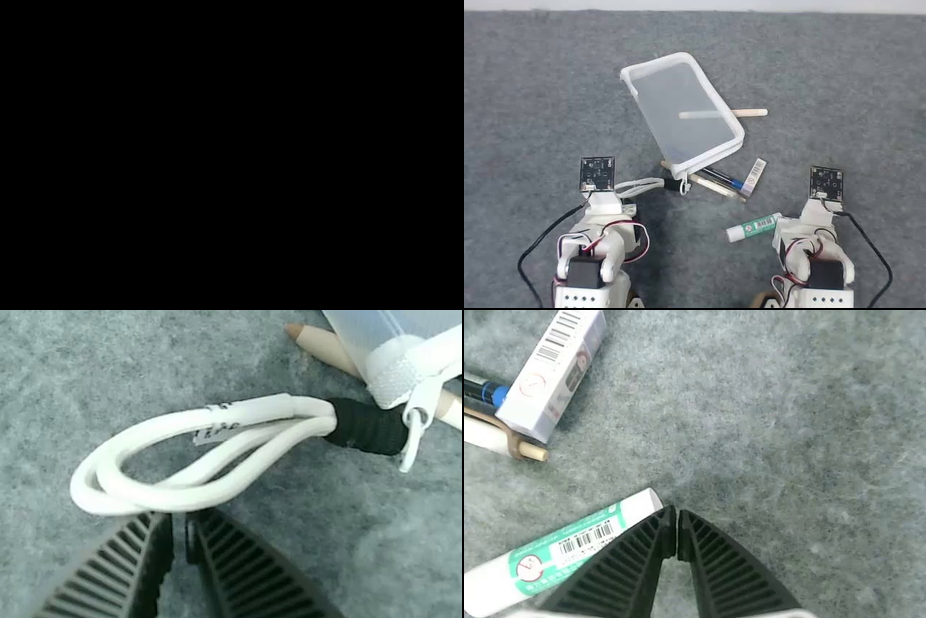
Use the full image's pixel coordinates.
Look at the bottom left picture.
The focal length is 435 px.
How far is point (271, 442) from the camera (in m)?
0.124
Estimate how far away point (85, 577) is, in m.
0.097
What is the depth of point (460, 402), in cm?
15.0
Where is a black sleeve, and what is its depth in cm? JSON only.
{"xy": [369, 426], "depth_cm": 13.9}
